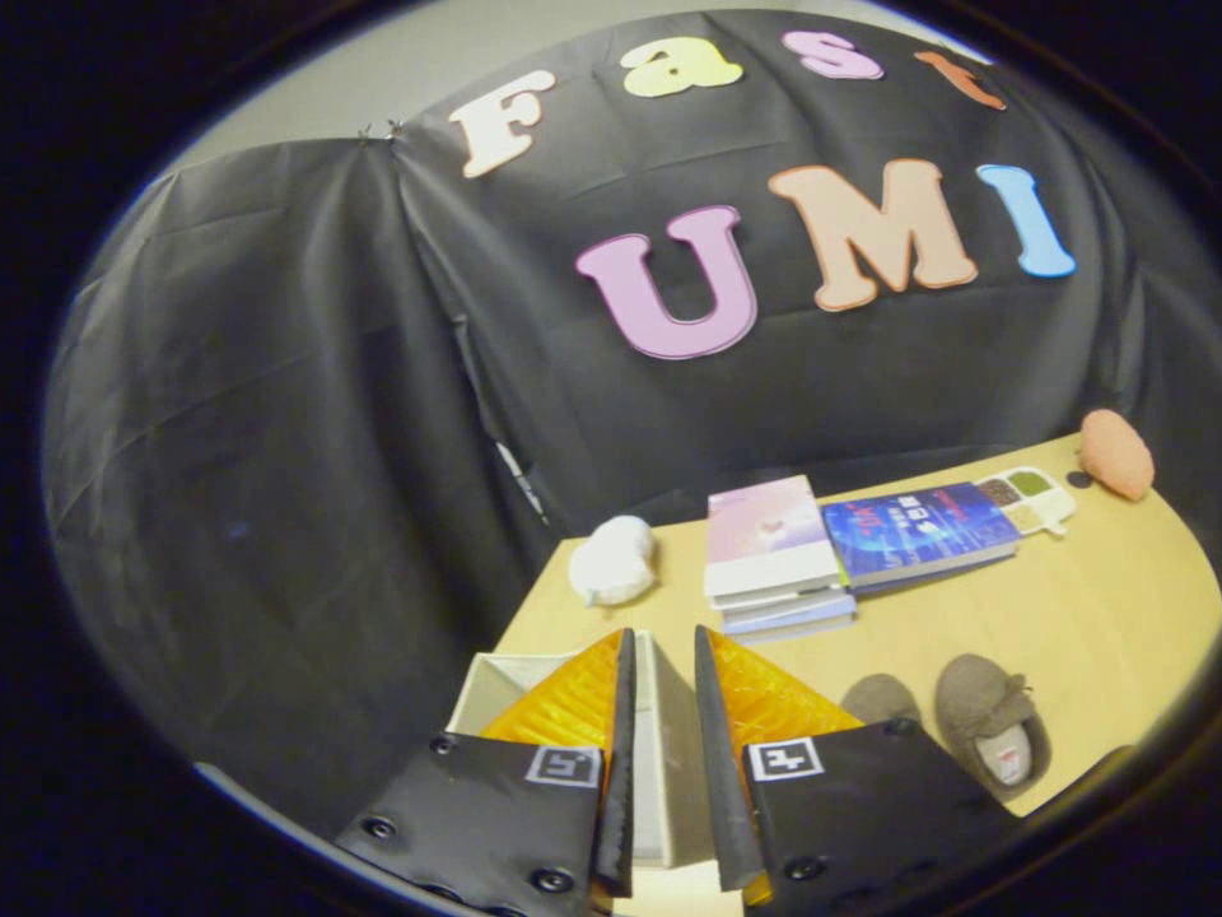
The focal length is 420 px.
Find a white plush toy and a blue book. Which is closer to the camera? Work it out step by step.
White plush toy: pixel (610, 564), depth ~ 59.3 cm
Blue book: pixel (910, 536), depth ~ 48.5 cm
Depths: 48.5 < 59.3
Closer: blue book
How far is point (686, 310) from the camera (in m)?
0.722
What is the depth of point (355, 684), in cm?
43.8
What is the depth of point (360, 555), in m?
0.538
